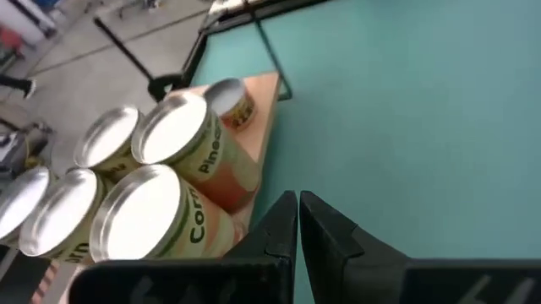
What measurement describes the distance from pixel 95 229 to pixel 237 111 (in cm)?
17.7

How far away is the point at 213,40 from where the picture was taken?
559mm

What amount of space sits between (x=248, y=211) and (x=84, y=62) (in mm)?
4258

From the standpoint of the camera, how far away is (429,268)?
0.035 meters

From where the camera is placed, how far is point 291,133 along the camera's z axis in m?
0.348

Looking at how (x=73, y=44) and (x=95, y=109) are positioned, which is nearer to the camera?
(x=95, y=109)

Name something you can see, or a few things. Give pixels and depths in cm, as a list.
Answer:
- cans [169,160]: 18.8 cm

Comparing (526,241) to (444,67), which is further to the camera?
(444,67)

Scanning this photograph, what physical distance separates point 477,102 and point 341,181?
15.7cm

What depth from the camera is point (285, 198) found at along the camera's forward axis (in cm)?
9.7

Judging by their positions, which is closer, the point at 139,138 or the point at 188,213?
the point at 188,213

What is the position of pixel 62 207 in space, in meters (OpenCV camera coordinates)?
(-0.159, 0.040, 0.205)

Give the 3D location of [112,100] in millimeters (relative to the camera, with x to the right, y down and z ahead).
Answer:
(-1571, -534, 2652)

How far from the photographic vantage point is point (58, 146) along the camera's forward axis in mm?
2569

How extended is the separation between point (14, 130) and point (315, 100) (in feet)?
11.887

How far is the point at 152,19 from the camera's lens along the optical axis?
342.7 centimetres

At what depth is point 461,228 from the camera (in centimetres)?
21.9

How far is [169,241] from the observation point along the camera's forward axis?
0.507ft
